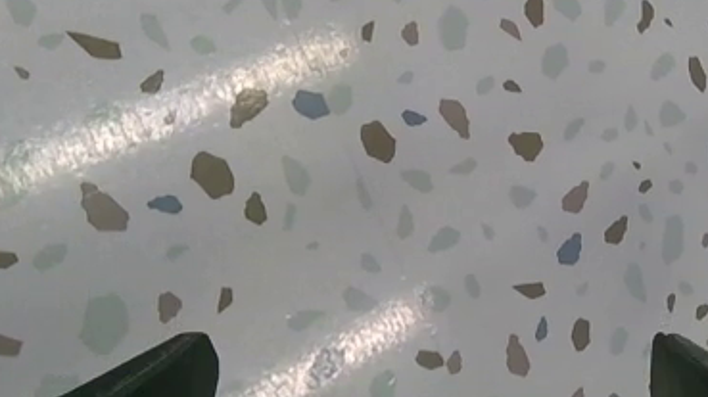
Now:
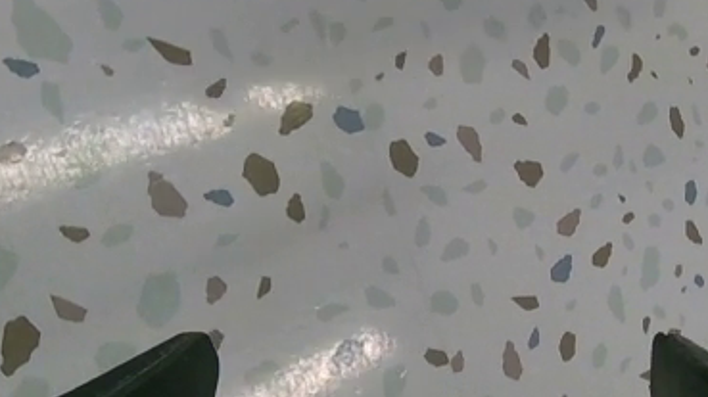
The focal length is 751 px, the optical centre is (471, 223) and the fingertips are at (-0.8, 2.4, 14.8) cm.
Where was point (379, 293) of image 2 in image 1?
[359, 294]
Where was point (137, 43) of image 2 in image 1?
[55, 38]
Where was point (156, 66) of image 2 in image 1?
[79, 63]
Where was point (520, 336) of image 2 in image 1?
[526, 328]
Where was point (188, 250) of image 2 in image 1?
[134, 266]
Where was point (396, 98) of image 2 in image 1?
[365, 75]
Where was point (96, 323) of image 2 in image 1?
[34, 355]
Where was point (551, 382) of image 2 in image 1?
[564, 375]
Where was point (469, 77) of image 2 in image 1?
[450, 44]
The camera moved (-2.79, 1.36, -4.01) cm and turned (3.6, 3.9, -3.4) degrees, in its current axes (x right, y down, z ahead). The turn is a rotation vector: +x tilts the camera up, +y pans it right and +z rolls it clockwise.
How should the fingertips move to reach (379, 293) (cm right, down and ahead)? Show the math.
Same point in image 1: (359, 294)
Lens distortion: small
With the camera's turn undone = (359, 294) rotated by (-3.6, -3.9, 3.4) degrees = (300, 335)
Shift in x = 300 - 379 = -79 px
Pixels from centre = 300 - 471 = -171 px
Depth = (focal length * move right - pixels from centre * move ahead) / shift = (751 * (-2.79) - (-171) * (-4.01)) / (-79) = (-2095.29 - 685.71) / (-79) = -2781 / (-79) = 35.2 cm
Right of the camera = (x - centre x) * depth / focal length = (379 - 471) * 35.2 / 751 = -4.3 cm
Down from the camera = (y - centre y) * depth / focal length = (293 - 223) * 35.2 / 751 = 3.3 cm
From the fingertips = (right, down, depth) - fingertips = (-4.3, 3.3, 35.2) - (-0.8, 2.4, 14.8) = (-3.5, 0.9, 20.4) cm
Between the fingers? no
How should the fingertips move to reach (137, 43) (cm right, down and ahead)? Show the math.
Same point in image 1: (55, 38)
Lens distortion: small
With the camera's turn undone = (55, 38) rotated by (-3.6, -3.9, 3.4) degrees = (3, 55)
Shift in x = 3 - 137 = -134 px
Pixels from centre = 3 - 471 = -468 px
Depth = (focal length * move right - pixels from centre * move ahead) / shift = (751 * (-2.79) - (-468) * (-4.01)) / (-134) = (-2095.29 - 1876.68) / (-134) = -3971.97 / (-134) = 29.6 cm
Right of the camera = (x - centre x) * depth / focal length = (137 - 471) * 29.6 / 751 = -13.2 cm
Down from the camera = (y - centre y) * depth / focal length = (43 - 223) * 29.6 / 751 = -7.1 cm
From the fingertips = (right, down, depth) - fingertips = (-13.2, -7.1, 29.6) - (-0.8, 2.4, 14.8) = (-12.4, -9.5, 14.8) cm
Between the fingers? no
